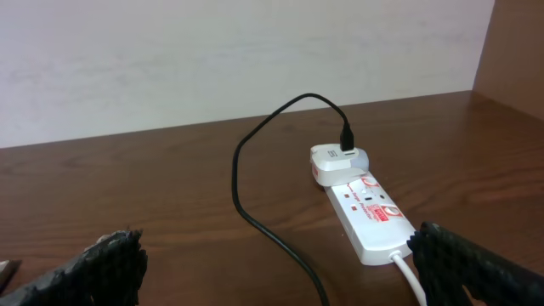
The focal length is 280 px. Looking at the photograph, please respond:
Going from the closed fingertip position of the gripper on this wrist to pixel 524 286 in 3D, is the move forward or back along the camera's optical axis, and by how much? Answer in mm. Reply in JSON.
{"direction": "back", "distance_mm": 38}

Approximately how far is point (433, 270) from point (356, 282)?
206 mm

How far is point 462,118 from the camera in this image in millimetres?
536

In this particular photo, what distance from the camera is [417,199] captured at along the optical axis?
1.162 ft

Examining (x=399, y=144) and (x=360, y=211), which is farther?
(x=399, y=144)

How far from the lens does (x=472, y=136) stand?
0.48m

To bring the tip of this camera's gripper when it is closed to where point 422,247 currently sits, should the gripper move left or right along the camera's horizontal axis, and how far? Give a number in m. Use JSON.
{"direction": "right", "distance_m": 0.048}

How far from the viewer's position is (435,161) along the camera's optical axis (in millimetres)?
423

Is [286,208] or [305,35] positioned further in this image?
[305,35]

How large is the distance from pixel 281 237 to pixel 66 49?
1.731ft

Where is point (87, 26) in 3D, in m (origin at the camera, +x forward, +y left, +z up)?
(0.499, 0.332, 0.228)

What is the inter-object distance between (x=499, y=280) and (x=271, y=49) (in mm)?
548

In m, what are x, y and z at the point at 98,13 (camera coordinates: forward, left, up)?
(0.490, 0.308, 0.249)

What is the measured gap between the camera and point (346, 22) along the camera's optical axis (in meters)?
0.55

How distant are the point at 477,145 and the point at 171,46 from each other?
572 mm

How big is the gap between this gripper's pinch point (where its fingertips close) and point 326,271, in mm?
206

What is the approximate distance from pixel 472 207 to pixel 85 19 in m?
0.68

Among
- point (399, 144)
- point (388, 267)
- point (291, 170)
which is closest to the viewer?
point (388, 267)

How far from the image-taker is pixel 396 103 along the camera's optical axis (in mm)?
631

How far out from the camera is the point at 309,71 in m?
0.59

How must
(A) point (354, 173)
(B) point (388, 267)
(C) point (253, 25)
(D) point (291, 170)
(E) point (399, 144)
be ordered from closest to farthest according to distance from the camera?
(B) point (388, 267) < (A) point (354, 173) < (D) point (291, 170) < (E) point (399, 144) < (C) point (253, 25)

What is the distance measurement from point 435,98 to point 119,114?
70.9 centimetres

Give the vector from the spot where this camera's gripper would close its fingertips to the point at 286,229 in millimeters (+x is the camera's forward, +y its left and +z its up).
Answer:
(233, -21, -57)

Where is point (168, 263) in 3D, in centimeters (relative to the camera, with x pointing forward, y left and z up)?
(29.9, 11.0, -12.1)

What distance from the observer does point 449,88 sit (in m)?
0.65

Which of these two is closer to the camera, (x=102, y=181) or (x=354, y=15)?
(x=102, y=181)

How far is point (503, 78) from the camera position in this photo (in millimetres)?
574
